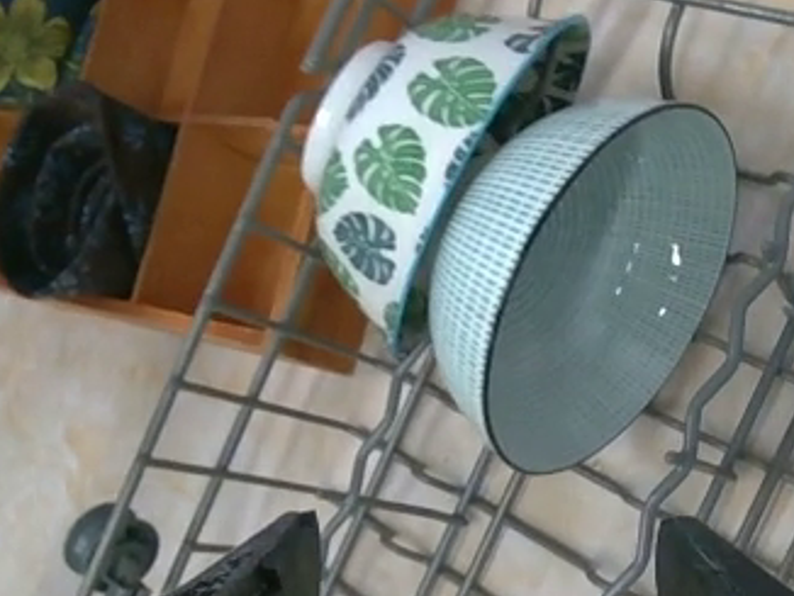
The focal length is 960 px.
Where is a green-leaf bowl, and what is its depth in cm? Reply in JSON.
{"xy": [388, 154], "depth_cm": 25.9}
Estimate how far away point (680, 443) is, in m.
0.32
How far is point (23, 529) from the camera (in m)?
0.49
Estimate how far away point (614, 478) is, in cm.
33.1
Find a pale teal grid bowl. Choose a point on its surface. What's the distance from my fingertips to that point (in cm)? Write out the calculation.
Where the fingertips would meet: at (489, 534), depth ~ 14.9 cm
Pale teal grid bowl: at (600, 288), depth ~ 30.5 cm
Ahead = object depth - fingertip depth = 30.5 - 14.9 = 15.6 cm
Right of the fingertips ~ 3.1 cm
Down from the fingertips ~ -5.7 cm
Distance = sqrt(ahead**2 + right**2 + down**2) = sqrt(15.6**2 + 3.1**2 + (-5.7)**2) = 16.9 cm
